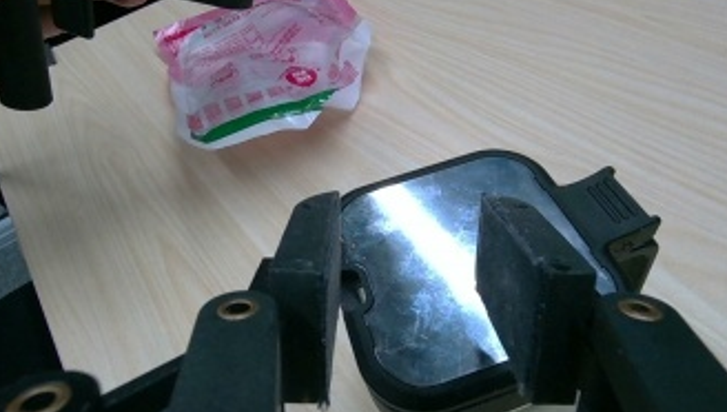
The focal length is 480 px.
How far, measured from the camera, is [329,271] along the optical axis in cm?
7.7

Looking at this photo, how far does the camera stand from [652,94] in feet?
0.960

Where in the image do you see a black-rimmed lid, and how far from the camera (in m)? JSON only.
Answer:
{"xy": [444, 269], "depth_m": 0.139}

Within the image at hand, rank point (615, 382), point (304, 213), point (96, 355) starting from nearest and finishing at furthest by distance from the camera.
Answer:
point (615, 382) < point (304, 213) < point (96, 355)

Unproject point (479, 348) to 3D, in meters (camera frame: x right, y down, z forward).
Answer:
(0.029, 0.036, 0.121)

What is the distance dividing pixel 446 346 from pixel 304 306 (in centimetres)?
6.1

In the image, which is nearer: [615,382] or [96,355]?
[615,382]

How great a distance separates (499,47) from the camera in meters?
0.349

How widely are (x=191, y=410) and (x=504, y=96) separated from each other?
0.298 m

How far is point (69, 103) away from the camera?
1.261 feet

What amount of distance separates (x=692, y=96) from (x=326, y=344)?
0.307 m

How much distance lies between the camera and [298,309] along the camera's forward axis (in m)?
0.074

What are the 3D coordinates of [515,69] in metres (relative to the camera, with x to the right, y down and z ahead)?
(0.105, -0.094, 0.329)

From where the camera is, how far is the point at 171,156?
0.322m

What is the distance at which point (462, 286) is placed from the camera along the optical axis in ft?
0.442

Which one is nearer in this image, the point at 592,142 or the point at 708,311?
the point at 708,311

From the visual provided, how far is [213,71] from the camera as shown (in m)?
0.324

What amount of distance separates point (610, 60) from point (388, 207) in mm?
248
